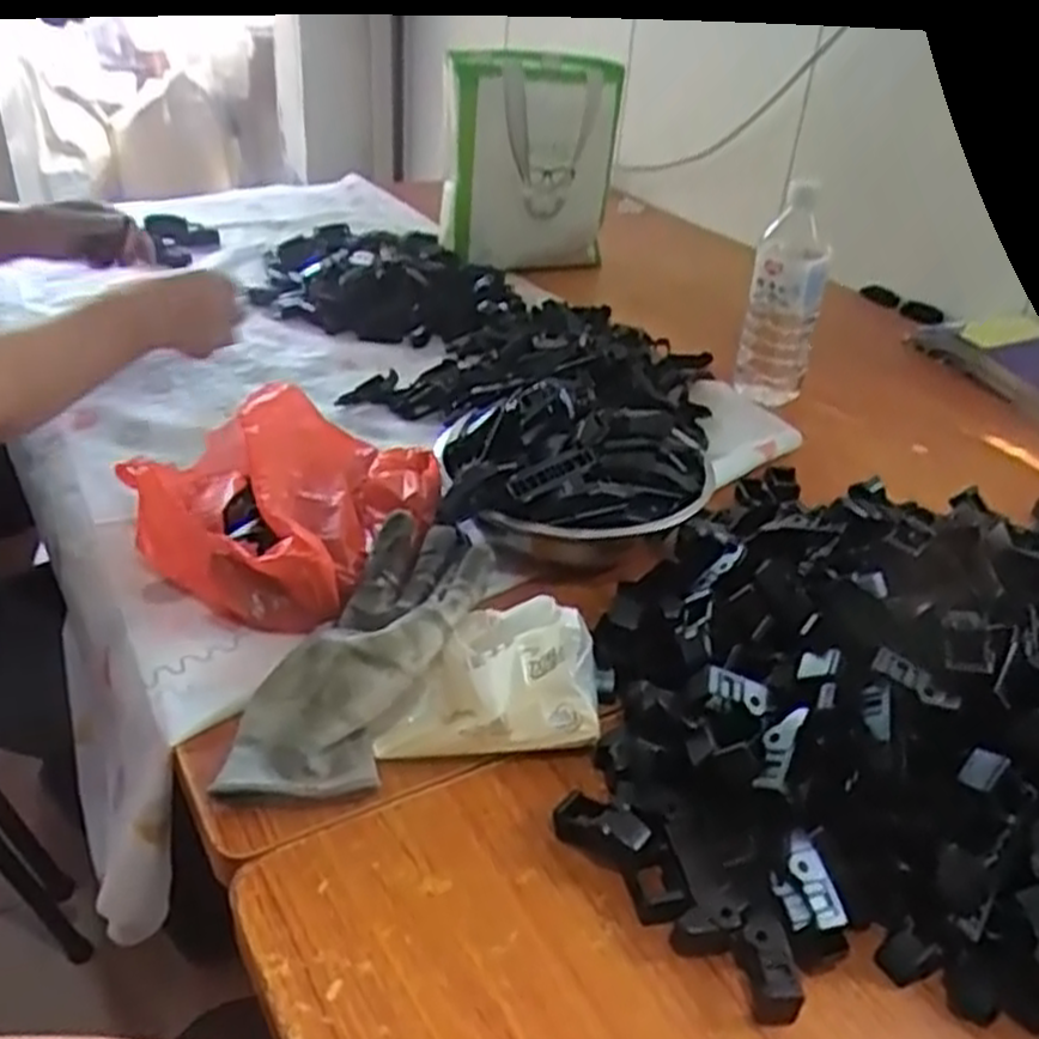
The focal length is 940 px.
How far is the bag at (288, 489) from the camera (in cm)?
67.6
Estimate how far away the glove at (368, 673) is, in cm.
56.2
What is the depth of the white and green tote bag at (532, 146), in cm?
118.1
